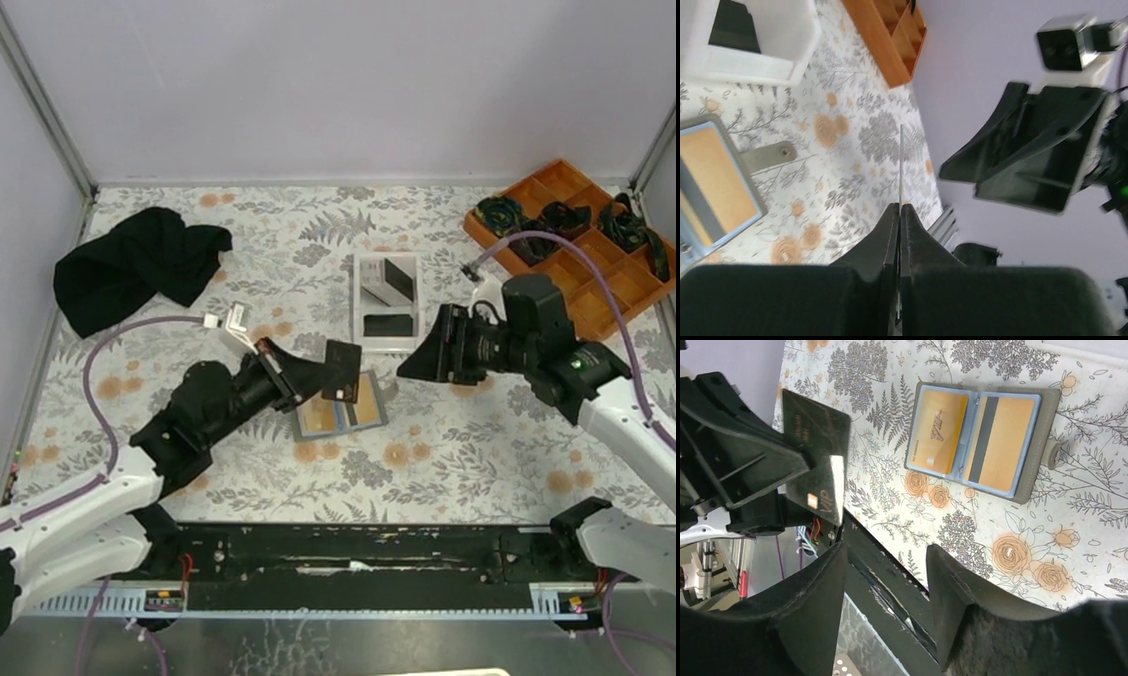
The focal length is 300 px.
How big is the sideways gap from the hand to the orange-gold credit card at <940, 429>, and which way (meters)? Reply in plain English. Answer: 0.059 m to the right or so.
How much approach distance remains between the fingertips and the orange-gold credit card at <940, 429> (meters)? Reply in plain English. Answer: Estimated 0.203 m.
